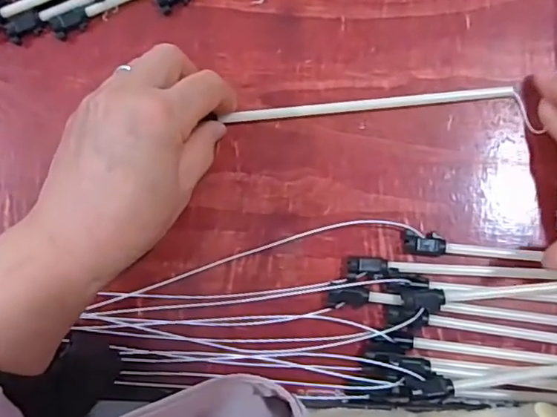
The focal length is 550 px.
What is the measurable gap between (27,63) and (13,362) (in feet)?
0.65

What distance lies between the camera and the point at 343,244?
33.0cm

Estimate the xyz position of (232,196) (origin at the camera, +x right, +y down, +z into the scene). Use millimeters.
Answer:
(-28, -7, 336)

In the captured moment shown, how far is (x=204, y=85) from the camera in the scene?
11.16 inches

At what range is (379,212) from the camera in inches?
13.03

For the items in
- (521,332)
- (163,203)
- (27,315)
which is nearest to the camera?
(27,315)

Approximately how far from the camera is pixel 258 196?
0.34 metres

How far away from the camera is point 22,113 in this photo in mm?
351

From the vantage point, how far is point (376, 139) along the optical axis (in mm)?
336

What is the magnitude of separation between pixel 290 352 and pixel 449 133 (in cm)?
16.2

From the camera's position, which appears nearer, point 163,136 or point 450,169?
point 163,136

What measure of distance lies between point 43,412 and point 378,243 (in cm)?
19.9

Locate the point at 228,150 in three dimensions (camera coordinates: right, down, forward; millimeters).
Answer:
(-31, -36, 341)

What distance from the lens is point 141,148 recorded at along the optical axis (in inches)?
10.20

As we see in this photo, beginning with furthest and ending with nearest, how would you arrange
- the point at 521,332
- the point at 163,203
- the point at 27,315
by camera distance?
the point at 521,332, the point at 163,203, the point at 27,315

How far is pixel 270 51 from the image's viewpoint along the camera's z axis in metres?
0.35

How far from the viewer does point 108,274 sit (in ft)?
0.87

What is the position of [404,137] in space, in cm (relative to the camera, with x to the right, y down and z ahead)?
(7.6, -4.3, 33.6)

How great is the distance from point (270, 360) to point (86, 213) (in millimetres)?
136

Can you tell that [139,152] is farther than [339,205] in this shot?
No

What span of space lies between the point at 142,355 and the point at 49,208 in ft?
0.35

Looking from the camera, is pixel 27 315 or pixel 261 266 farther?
pixel 261 266

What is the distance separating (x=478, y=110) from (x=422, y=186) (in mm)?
57
